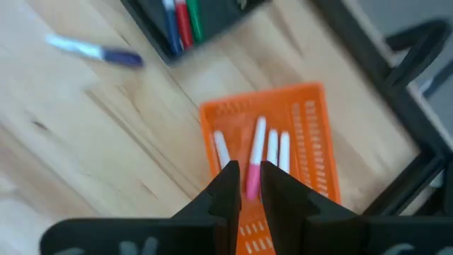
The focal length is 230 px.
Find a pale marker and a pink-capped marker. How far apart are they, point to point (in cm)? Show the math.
Pale marker: pixel (284, 158), depth ~ 25.1 cm
Pink-capped marker: pixel (252, 187), depth ~ 24.9 cm
Difference across the image ~ 4.7 cm
Depth difference = 25.1 - 24.9 = 0.2 cm
Straight-line distance = sqrt(difference across the image**2 + depth difference**2) = sqrt(4.7**2 + 0.2**2) = 4.7 cm
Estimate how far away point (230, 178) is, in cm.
8.4
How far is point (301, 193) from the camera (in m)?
0.072
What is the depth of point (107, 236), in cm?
3.6
